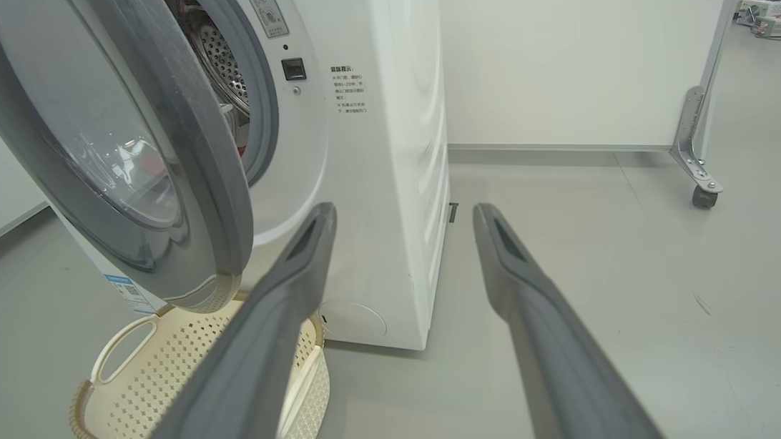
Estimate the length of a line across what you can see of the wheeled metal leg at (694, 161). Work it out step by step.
Real size ≈ 24.8 cm
Edge pixels: (684, 101), (702, 207)
Size in the image = sqrt((702 - 684)^2 + (207 - 101)^2) = 108 px
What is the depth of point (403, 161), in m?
0.384
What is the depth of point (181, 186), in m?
0.235
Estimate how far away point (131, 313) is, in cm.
71.7
